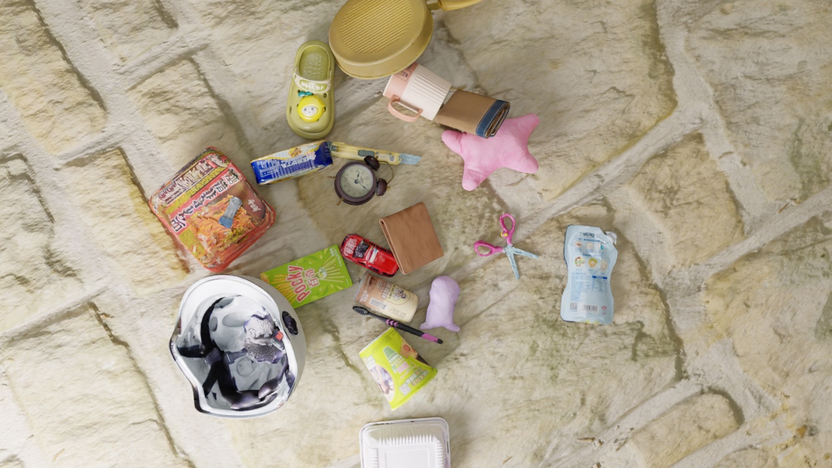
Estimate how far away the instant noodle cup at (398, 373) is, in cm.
110.6
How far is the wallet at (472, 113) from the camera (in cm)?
111.3
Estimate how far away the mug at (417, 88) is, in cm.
112.0
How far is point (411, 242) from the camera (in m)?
1.124
